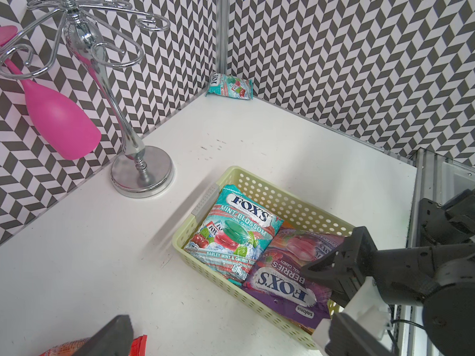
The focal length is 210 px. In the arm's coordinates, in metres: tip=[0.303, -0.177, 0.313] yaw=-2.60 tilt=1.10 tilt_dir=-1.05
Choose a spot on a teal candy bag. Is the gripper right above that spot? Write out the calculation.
Teal candy bag: at (230, 236)
Going straight down, the gripper lands at: (214, 351)
Gap right in the picture ≈ 0.026 m
Gap up in the picture ≈ 0.152 m
Picture right, in the arm's axes = (cos(yaw), sin(yaw)) = (cos(-2.60), sin(-2.60)) = (-0.857, -0.516)
Picture up, in the arm's axes = (-sin(yaw), cos(yaw)) = (0.516, -0.857)
Move = gap right · picture right + gap up · picture up = 0.026 · (-0.857, -0.516) + 0.152 · (0.516, -0.857) = (0.056, -0.144) m
New position = tip + move = (0.303, -0.177) + (0.056, -0.144) = (0.359, -0.321) m
Length of the move = √(0.056² + (-0.144)²) = 0.155 m
Lined up (within 0.02 m)? 0.155 ≥ 0.02, so no
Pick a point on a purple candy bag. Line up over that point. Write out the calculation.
Purple candy bag: at (283, 284)
Going straight down, the gripper lands at: (214, 351)
Gap right in the picture ≈ 0.105 m
Gap up in the picture ≈ 0.077 m
Picture right, in the arm's axes = (cos(yaw), sin(yaw)) = (cos(-2.60), sin(-2.60)) = (-0.857, -0.516)
Picture up, in the arm's axes = (-sin(yaw), cos(yaw)) = (0.516, -0.857)
Move = gap right · picture right + gap up · picture up = 0.105 · (-0.857, -0.516) + 0.077 · (0.516, -0.857) = (-0.050, -0.120) m
New position = tip + move = (0.303, -0.177) + (-0.050, -0.120) = (0.253, -0.297) m
Length of the move = √((-0.050)² + (-0.120)²) = 0.130 m
Lined up before the move (within 0.02 m)? 0.130 ≥ 0.02, so no
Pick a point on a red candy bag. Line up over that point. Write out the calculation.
Red candy bag: at (138, 354)
Going straight down, the gripper lands at: (214, 351)
Gap right in the picture ≈ -0.110 m
Gap up in the picture ≈ -0.005 m
Picture right, in the arm's axes = (cos(yaw), sin(yaw)) = (cos(-2.60), sin(-2.60)) = (-0.857, -0.516)
Picture up, in the arm's axes = (-sin(yaw), cos(yaw)) = (0.516, -0.857)
Move = gap right · picture right + gap up · picture up = -0.110 · (-0.857, -0.516) + (-0.005) · (0.516, -0.857) = (0.092, 0.061) m
New position = tip + move = (0.303, -0.177) + (0.092, 0.061) = (0.395, -0.116) m
Length of the move = √(0.092² + 0.061²) = 0.110 m
Lined up before the move (within 0.02 m)? 0.110 ≥ 0.02, so no
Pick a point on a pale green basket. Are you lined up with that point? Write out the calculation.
Pale green basket: at (211, 269)
Going straight down, the gripper lands at: (214, 351)
Gap right in the picture ≈ -0.006 m
Gap up in the picture ≈ 0.103 m
Picture right, in the arm's axes = (cos(yaw), sin(yaw)) = (cos(-2.60), sin(-2.60)) = (-0.857, -0.516)
Picture up, in the arm's axes = (-sin(yaw), cos(yaw)) = (0.516, -0.857)
Move = gap right · picture right + gap up · picture up = -0.006 · (-0.857, -0.516) + 0.103 · (0.516, -0.857) = (0.058, -0.085) m
New position = tip + move = (0.303, -0.177) + (0.058, -0.085) = (0.361, -0.262) m
Length of the move = √(0.058² + (-0.085)²) = 0.103 m
Lined up (within 0.02 m)? 0.103 ≥ 0.02, so no
